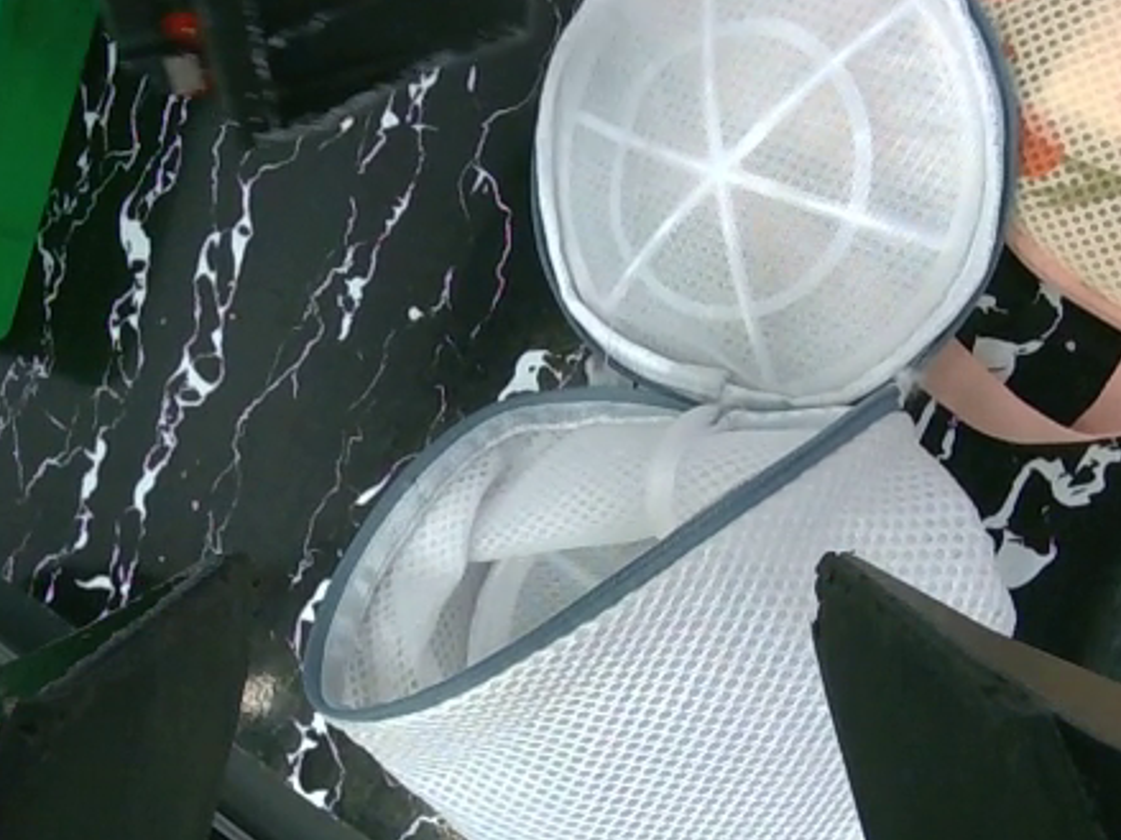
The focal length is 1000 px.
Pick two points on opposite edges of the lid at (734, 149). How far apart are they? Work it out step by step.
True size ≈ 15.5 cm
Edges: (537, 149), (1009, 149)
Size in pixels = 1009 - 537 = 472 px
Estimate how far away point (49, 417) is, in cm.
47.4
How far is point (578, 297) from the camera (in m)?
0.356
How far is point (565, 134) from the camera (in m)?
0.352
